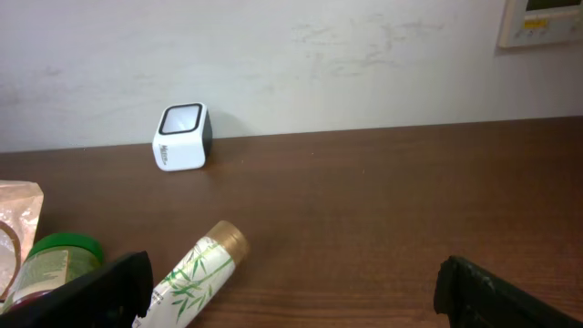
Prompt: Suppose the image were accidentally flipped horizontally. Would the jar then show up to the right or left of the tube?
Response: right

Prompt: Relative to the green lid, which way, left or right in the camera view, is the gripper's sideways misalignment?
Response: right

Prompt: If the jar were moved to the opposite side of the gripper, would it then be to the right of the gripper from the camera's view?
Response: yes

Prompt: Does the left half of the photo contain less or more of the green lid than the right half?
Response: more

